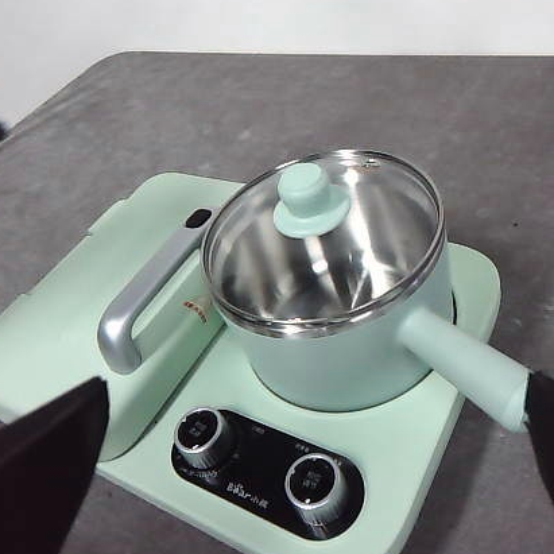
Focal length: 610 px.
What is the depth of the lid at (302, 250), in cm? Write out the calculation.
Actual span ≈ 15.4 cm
Edge pixels: (212, 289), (438, 194)
Apparent span = √((438 − 212)² + (289 − 194)²) = 245 px
Depth = focal length × actual span ÷ apparent span = 610 × 15.4 ÷ 245 = 38.3 cm
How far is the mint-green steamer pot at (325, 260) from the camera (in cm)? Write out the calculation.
Actual span ≈ 14.0 cm
Edge pixels: (255, 371), (449, 274)
Apparent span = √((449 − 255)² + (371 − 274)²) = 217 px
Depth = focal length × actual span ÷ apparent span = 610 × 14.0 ÷ 217 = 39.4 cm
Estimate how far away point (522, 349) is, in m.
0.450
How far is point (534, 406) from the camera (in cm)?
11.7
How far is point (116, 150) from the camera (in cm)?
81.8
